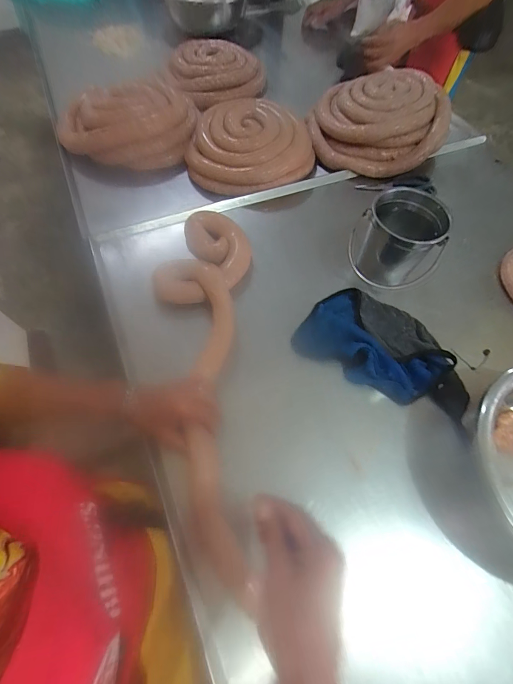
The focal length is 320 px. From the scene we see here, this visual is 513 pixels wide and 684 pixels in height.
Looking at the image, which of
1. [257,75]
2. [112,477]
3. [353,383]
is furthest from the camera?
[257,75]

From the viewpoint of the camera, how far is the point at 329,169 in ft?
2.642

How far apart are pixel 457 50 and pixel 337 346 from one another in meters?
1.175

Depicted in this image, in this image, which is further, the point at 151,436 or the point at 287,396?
the point at 287,396

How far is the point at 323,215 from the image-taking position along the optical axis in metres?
0.771

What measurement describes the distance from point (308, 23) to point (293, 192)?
0.897 m

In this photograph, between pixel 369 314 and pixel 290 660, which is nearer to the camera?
pixel 290 660

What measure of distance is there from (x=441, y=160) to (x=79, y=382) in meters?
0.952

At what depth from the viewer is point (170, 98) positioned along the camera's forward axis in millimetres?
836

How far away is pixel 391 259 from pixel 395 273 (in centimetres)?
3.4

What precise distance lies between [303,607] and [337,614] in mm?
26

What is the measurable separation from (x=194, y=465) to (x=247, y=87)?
105.0 cm

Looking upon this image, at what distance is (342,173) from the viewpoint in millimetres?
792

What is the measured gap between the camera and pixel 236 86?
93.4 cm

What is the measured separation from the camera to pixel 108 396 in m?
0.418

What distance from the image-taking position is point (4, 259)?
1671mm

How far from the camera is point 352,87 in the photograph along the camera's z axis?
800 millimetres

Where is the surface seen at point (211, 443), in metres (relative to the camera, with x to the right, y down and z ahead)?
(-0.064, 0.142, 0.449)

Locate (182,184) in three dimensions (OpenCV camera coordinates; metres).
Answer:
(-0.178, -0.376, 0.767)

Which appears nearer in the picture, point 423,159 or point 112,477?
point 112,477

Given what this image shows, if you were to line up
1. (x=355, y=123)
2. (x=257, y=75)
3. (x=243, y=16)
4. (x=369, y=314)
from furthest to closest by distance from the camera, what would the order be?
(x=243, y=16) > (x=257, y=75) > (x=355, y=123) > (x=369, y=314)

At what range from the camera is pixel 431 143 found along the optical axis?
75.0cm

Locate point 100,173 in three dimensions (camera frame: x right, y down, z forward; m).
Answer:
(-0.383, -0.415, 0.787)
